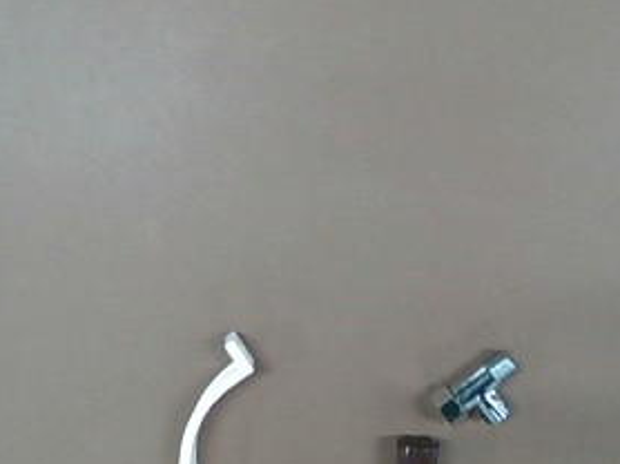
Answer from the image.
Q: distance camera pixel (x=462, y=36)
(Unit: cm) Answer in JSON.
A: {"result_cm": 57.4}
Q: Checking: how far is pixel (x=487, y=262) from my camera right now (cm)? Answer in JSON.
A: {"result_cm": 58.1}
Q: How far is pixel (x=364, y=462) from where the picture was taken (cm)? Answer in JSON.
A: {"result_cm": 59.3}
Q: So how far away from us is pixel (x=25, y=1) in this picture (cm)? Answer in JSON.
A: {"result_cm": 58.4}
